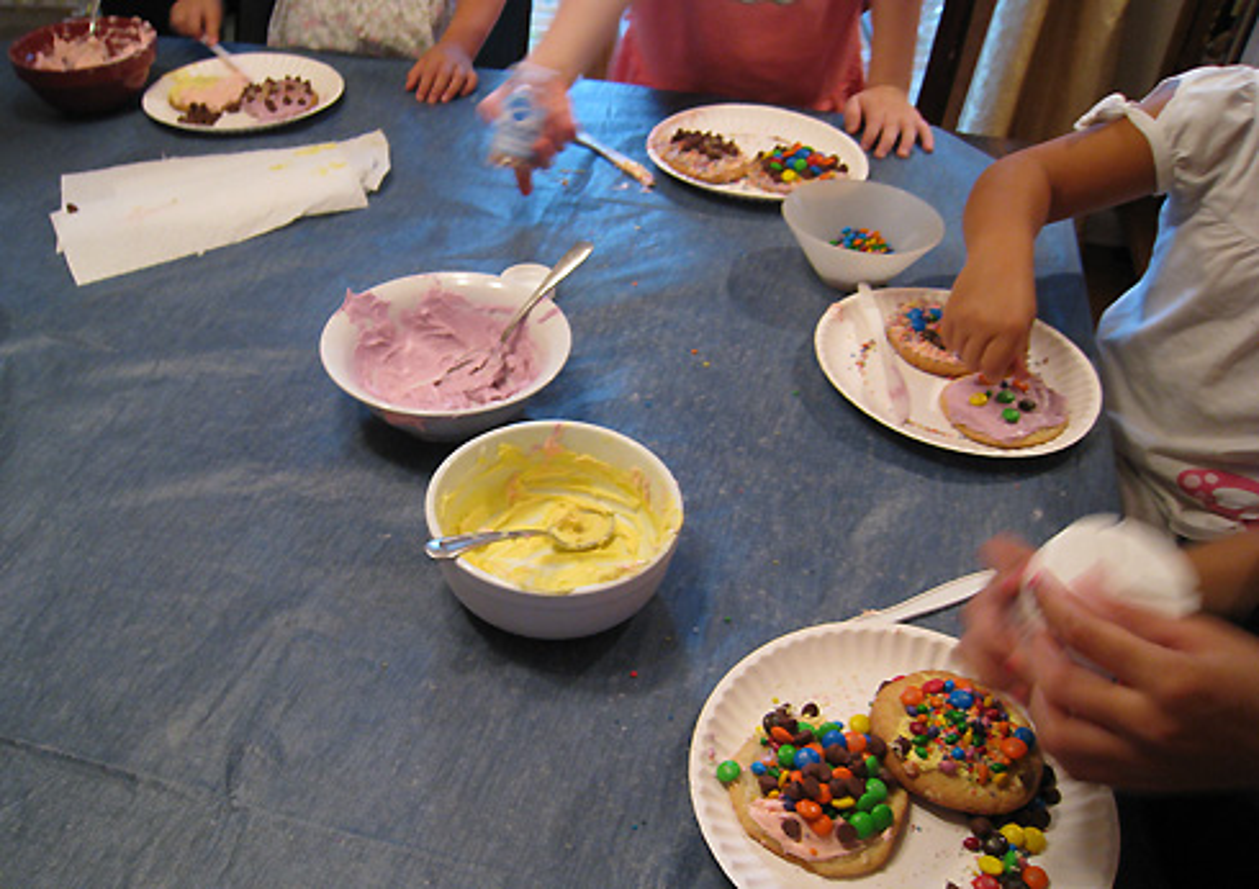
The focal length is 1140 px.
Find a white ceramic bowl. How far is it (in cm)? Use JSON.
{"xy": [584, 597], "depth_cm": 62.5}
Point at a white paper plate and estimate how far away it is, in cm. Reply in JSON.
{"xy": [926, 386], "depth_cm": 88.2}
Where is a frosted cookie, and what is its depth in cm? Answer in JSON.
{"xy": [818, 792], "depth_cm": 58.4}
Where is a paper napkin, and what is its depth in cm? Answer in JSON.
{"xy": [206, 201], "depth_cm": 102.3}
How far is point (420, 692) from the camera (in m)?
0.64
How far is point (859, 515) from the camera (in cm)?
75.9
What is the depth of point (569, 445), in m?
0.73
